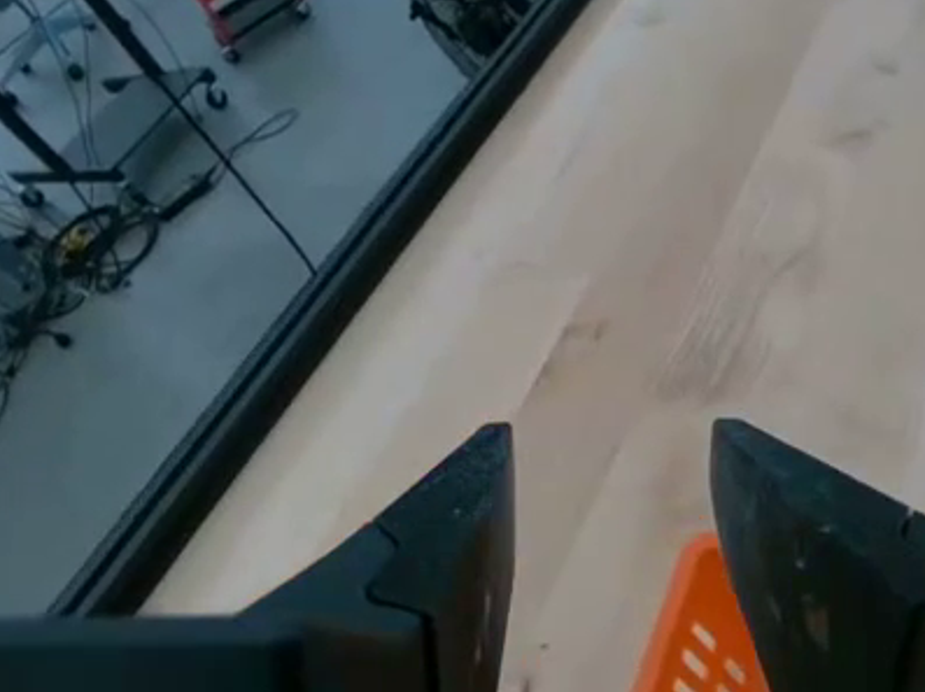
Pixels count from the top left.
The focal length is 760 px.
gripper-frame offset to the orange bin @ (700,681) - right by 3.0 cm, then down by 9.5 cm, then forward by 4.8 cm
